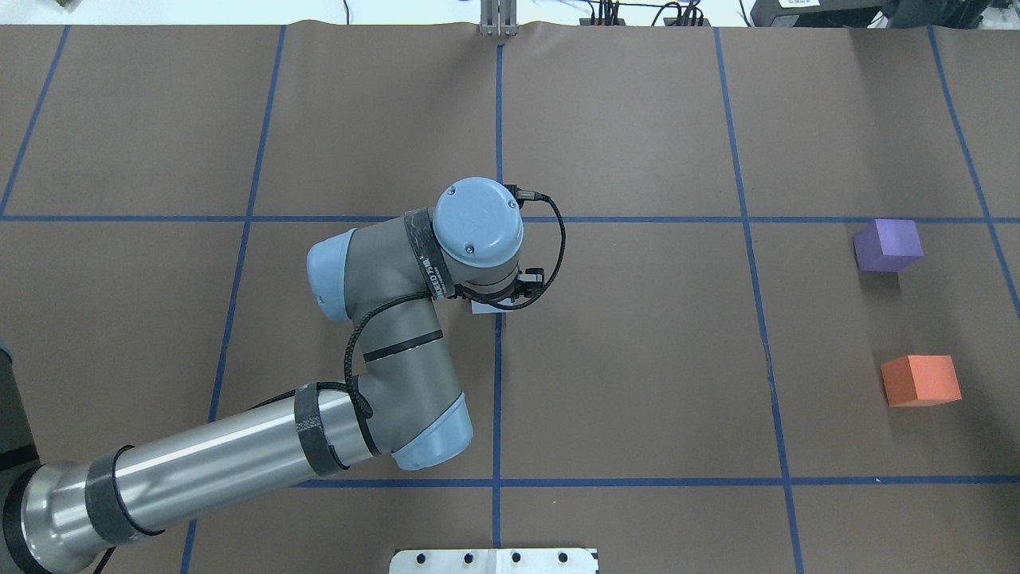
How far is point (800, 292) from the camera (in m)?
0.86
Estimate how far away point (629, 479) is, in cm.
76.0
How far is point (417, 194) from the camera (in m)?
0.92
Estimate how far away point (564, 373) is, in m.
0.81
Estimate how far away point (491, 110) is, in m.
0.98
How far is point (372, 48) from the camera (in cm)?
102.4
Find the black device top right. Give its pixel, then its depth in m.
(766, 13), 1.154 m
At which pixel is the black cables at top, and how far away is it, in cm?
(602, 13), 113.5 cm
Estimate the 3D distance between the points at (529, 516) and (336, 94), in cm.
76.3
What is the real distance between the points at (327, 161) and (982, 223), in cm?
107.7
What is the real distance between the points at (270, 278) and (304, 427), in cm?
45.5
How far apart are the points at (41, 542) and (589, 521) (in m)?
0.57
